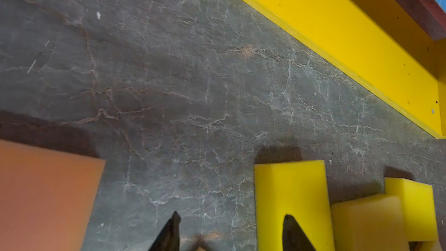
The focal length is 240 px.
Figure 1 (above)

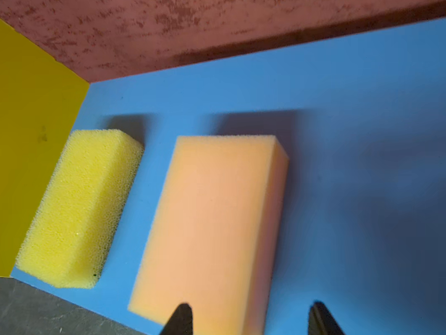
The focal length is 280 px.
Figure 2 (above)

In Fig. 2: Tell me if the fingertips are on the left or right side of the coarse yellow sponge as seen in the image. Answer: right
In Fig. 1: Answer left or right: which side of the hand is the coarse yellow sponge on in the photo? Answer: right
